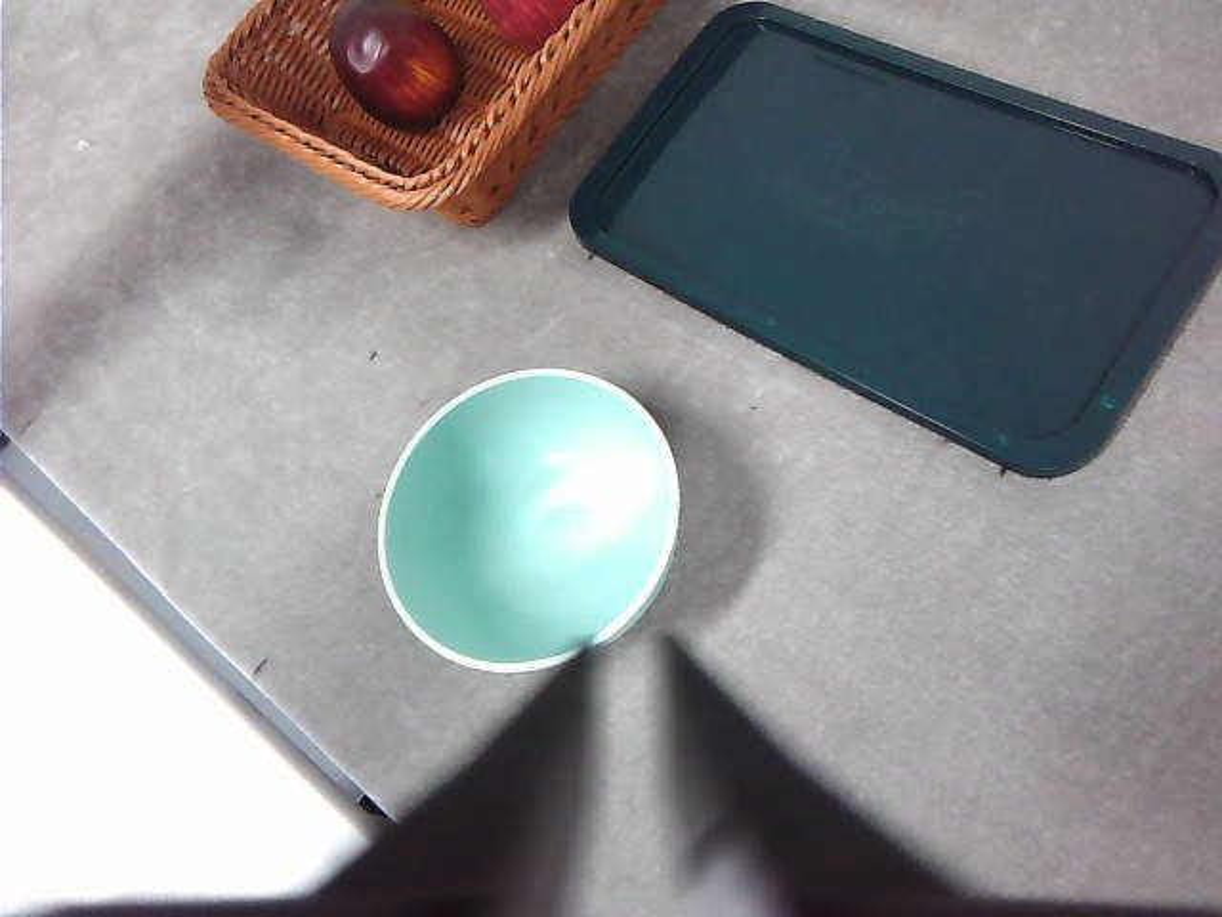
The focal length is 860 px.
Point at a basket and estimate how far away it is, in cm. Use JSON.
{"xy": [436, 188], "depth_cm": 38.9}
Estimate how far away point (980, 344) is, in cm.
35.9
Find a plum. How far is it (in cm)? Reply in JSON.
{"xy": [396, 63], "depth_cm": 44.0}
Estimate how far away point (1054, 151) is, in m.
0.383
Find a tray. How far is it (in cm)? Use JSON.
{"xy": [898, 230], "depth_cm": 38.9}
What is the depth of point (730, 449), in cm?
37.4
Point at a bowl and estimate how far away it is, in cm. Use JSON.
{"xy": [529, 518], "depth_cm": 38.0}
